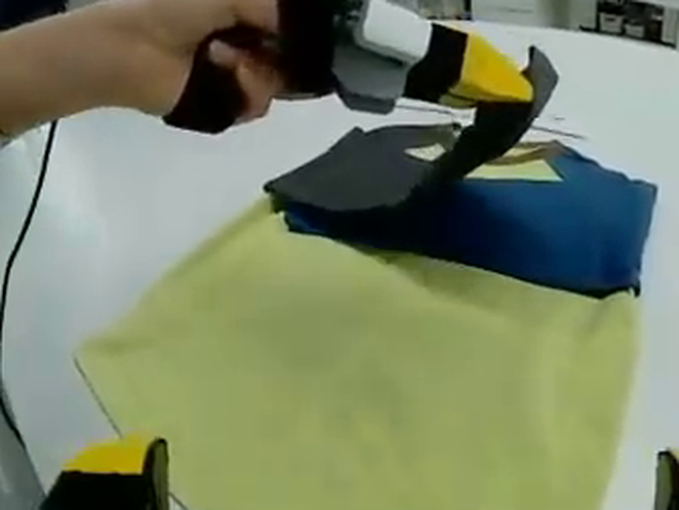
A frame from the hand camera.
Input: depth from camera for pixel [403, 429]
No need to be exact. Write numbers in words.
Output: Twenty-one centimetres.
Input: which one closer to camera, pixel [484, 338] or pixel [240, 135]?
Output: Pixel [484, 338].
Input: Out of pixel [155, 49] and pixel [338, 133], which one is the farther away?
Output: Pixel [338, 133].
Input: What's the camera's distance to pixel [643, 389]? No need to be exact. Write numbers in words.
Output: Nineteen centimetres.
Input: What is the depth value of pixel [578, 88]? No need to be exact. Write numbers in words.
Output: Fifty-three centimetres.
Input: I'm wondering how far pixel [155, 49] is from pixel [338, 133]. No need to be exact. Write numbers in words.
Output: Thirty-eight centimetres.
